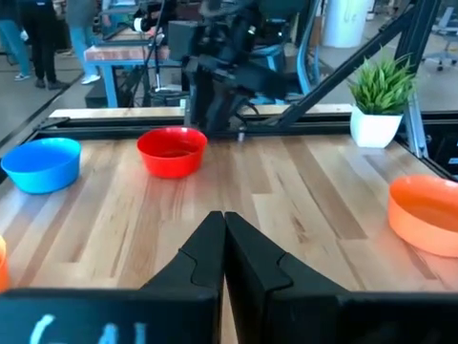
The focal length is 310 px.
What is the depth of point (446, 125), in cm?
62.1
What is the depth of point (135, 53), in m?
1.55
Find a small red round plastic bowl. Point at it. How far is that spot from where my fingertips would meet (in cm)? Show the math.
Where the fingertips would meet: at (228, 228), depth: about 11.0 cm
Small red round plastic bowl: at (171, 146), depth: about 57.6 cm
Forward = object depth - fingertip depth = 57.6 - 11.0 = 46.6 cm
Right of the fingertips: about -6.3 cm
Down from the fingertips: about -7.0 cm
Distance = sqrt(forward^2 + right^2 + down^2) = sqrt(46.6^2 + (-6.3)^2 + (-7.0)^2) = 47.5 cm
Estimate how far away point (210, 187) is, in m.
0.49
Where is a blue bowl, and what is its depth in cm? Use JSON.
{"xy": [31, 157], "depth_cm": 51.9}
